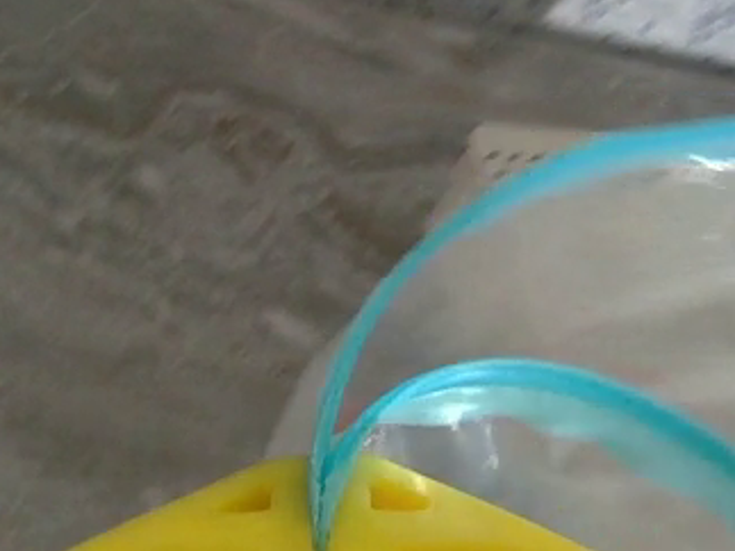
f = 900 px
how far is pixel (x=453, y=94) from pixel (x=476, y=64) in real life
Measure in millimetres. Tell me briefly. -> Looks like 44mm.
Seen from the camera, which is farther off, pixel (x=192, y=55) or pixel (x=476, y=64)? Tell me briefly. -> Looks like pixel (x=476, y=64).
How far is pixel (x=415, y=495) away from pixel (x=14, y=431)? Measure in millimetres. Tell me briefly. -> Approximately 345mm.
